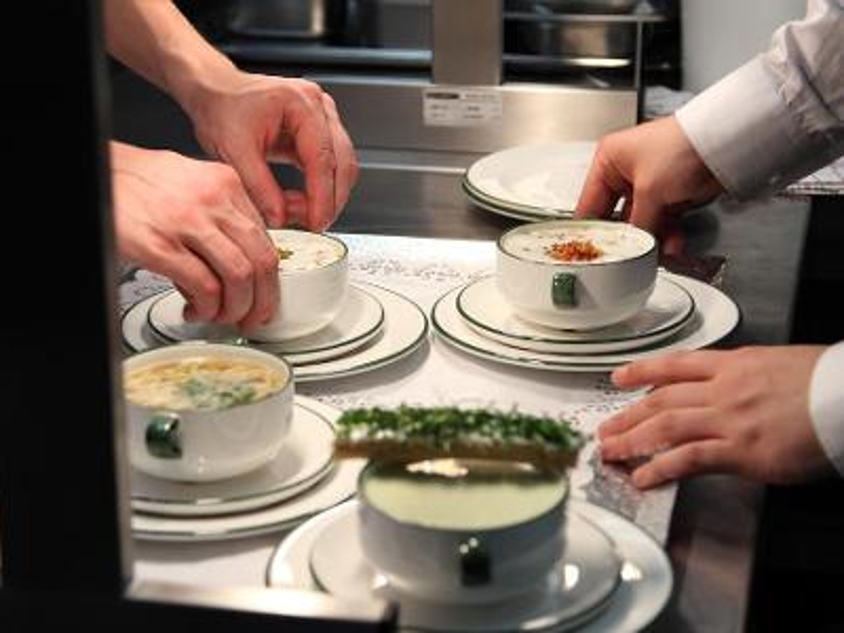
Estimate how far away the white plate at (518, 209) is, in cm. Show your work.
Edges: (461, 186), (570, 218)
True span ≈ 10.3 cm
Apparent span = √((570 - 461)² + (218 - 186)²) = 114 px
Focal length ≈ 1690 px
Depth = focal length × true span / apparent span = 1690 × 10.3 / 114 = 152.7 cm
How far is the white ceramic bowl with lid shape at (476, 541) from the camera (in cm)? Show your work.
Edges: (358, 528), (566, 538)
True span ≈ 9.9 cm
Apparent span = √((566 - 358)² + (538 - 528)²) = 208 px
Depth = focal length × true span / apparent span = 1690 × 9.9 / 208 = 80.4 cm
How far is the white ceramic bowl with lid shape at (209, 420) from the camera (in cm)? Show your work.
Edges: (125, 411), (293, 411)
True span ≈ 9.3 cm
Apparent span = 293 - 125 = 168 px
Depth = focal length × true span / apparent span = 1690 × 9.3 / 168 = 93.6 cm
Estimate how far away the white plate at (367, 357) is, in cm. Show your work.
Edges: (131, 342), (429, 329)
True span ≈ 21.4 cm
Apparent span = √((429 - 131)² + (342 - 329)²) = 298 px
Depth = focal length × true span / apparent span = 1690 × 21.4 / 298 = 121.4 cm
